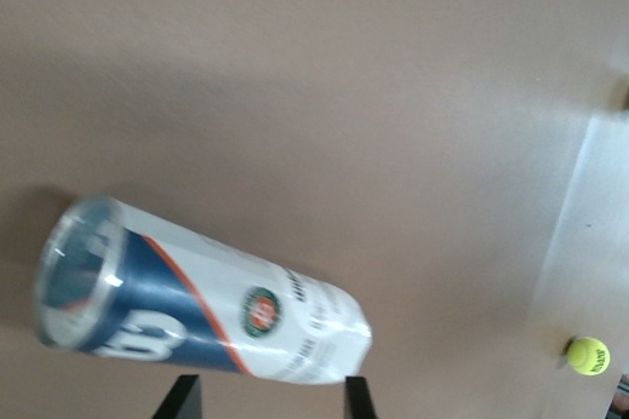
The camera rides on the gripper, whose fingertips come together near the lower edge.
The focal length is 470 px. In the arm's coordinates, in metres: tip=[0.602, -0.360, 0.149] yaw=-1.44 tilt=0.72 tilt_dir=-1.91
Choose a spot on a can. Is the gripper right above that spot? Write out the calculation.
Can: at (201, 310)
Spot straight below the gripper: (171, 320)
Gap right in the picture ≈ 0.016 m
Gap up in the picture ≈ -0.001 m
Picture right, in the arm's axes = (cos(yaw), sin(yaw)) = (cos(-1.44), sin(-1.44)) = (0.130, -0.991)
Picture up, in the arm's axes = (-sin(yaw), cos(yaw)) = (0.991, 0.130)
Move = gap right × picture right + gap up × picture up = 0.016 × (0.130, -0.991) + (-0.001) × (0.991, 0.130) = (0.001, -0.016) m
Target = tip + move = (0.602, -0.360) + (0.001, -0.016) = (0.603, -0.376) m
Distance to move = √(0.001² + (-0.016)²) = 0.016 m
Lined up (within 0.02 m)? 0.016 < 0.02, so yes
